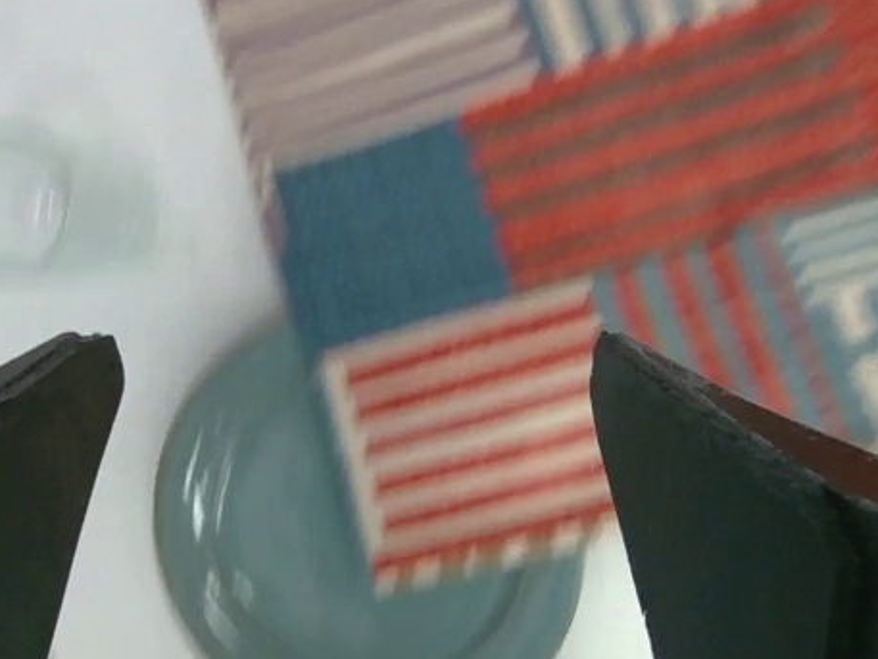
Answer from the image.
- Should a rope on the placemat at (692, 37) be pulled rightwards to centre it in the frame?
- no
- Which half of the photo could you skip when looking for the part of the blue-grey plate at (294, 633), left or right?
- right
